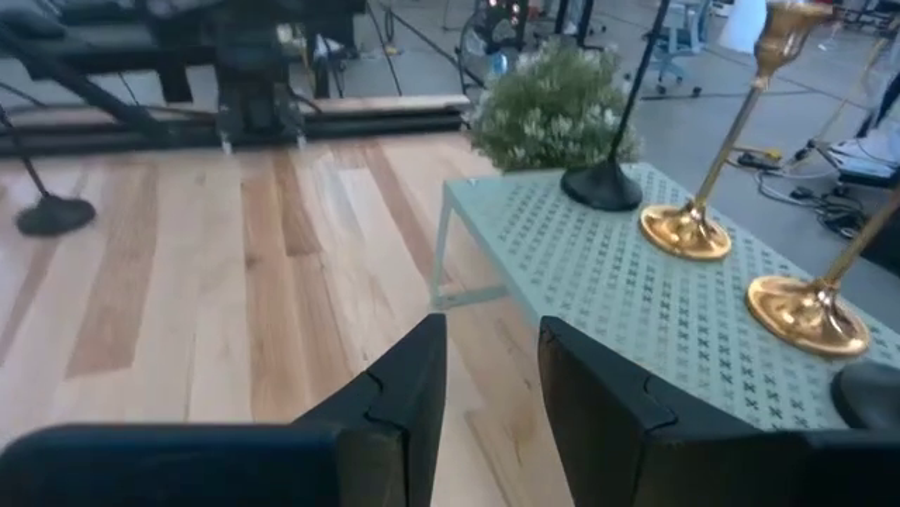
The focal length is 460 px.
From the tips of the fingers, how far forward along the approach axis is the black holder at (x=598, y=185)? 0.268 m
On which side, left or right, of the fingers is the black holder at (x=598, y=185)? Right
